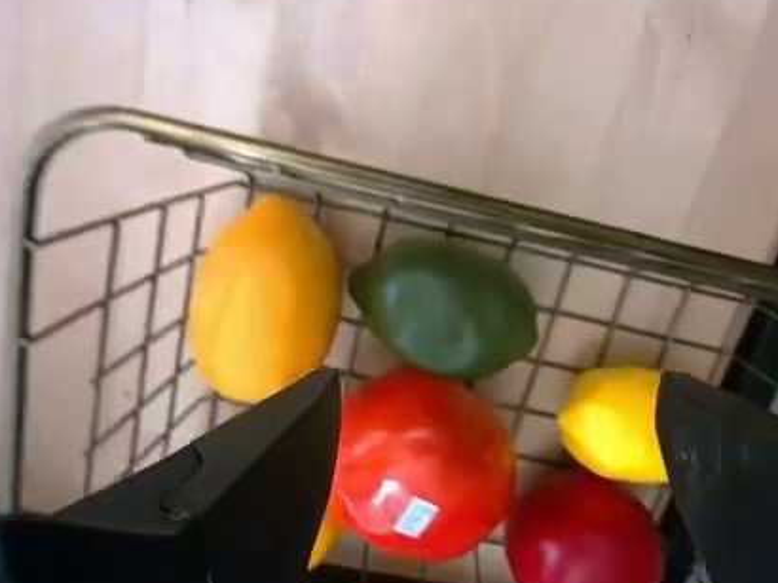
Question: Someone meant to say 'the right one' of the red tomato at (x=424, y=475) and the lemon at (x=610, y=433), as the camera sees them, but said 'the left one' by mistake. Which did they intend, the red tomato at (x=424, y=475) or the lemon at (x=610, y=433)?
Answer: the lemon

Question: If the green avocado at (x=444, y=302)'s image x-coordinate (increasing rightward) were mistakenly reported using the lemon at (x=610, y=433)'s, would the value be too small or too large?
Answer: too large

Question: Which image direction, left or right, takes a centred tool toward the basket at (x=651, y=302)?
Answer: right

